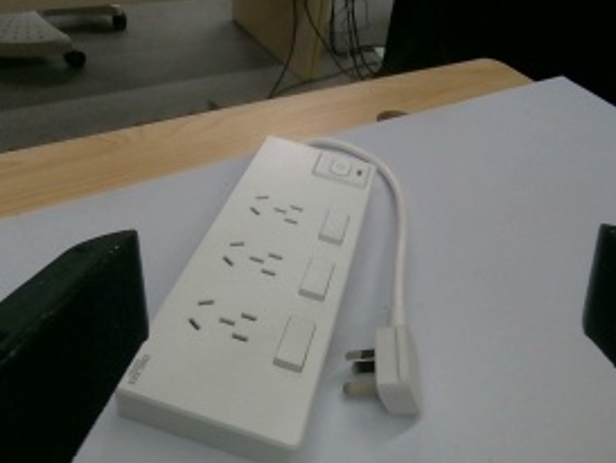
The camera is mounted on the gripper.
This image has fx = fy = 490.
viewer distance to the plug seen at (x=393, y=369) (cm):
22.9
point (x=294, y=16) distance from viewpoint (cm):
166.3
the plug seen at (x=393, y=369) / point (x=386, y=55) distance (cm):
142.5
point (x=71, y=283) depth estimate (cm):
7.4
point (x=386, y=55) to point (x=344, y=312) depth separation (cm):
120.9
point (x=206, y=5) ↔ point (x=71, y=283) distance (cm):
238.7
